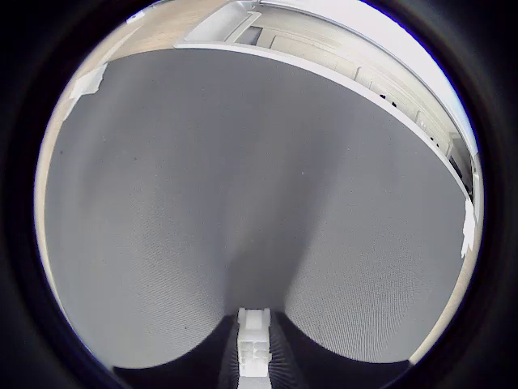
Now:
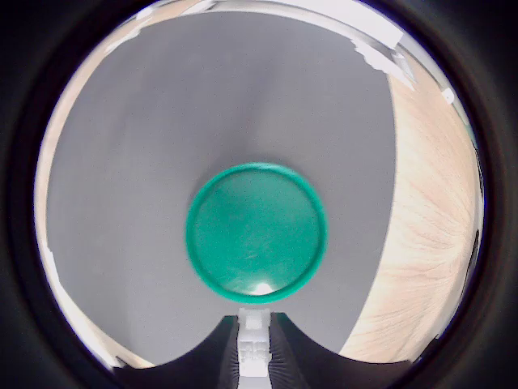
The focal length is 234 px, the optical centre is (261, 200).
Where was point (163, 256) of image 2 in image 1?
out of view
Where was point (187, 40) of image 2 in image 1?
[222, 236]
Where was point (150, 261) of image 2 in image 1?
out of view
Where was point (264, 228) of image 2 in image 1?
out of view
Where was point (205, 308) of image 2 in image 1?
out of view
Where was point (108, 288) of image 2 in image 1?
out of view
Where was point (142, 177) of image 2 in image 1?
out of view
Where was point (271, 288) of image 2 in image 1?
out of view
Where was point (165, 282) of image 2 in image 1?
out of view
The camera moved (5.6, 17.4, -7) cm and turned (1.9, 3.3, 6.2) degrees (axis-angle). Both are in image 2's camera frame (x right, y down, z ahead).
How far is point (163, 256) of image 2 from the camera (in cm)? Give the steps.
Match in image 1: out of view, so can't triangulate
Depth ≈ 13.3 cm
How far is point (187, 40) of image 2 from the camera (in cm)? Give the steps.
Match in image 1: (222, 236)
Lens distortion: too large to triangulate
Depth ≈ 14.6 cm
